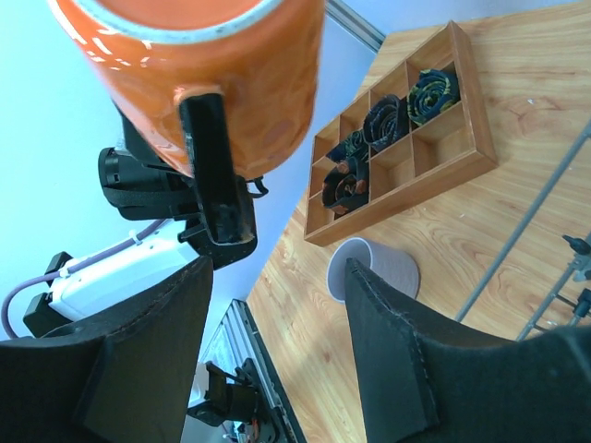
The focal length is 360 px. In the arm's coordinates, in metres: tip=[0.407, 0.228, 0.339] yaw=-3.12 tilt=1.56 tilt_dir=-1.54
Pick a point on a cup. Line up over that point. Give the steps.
Cup: at (391, 263)
Where the gripper would land: (587, 391)
Gap right in the picture ≈ -0.129 m
Gap up in the picture ≈ 0.173 m
Picture right, in the arm's axes = (cos(yaw), sin(yaw)) = (cos(-3.12), sin(-3.12)) = (-1.000, -0.022)
Picture up, in the arm's axes = (-sin(yaw), cos(yaw)) = (0.022, -1.000)
Move = gap right · picture right + gap up · picture up = -0.129 · (-1.000, -0.022) + 0.173 · (0.022, -1.000) = (0.133, -0.170) m
Target = tip + move = (0.407, 0.228) + (0.133, -0.170) = (0.540, 0.058) m
Distance to move = √(0.133² + (-0.170)²) = 0.216 m
Lined up already (within 0.02 m)? 0.216 ≥ 0.02, so no
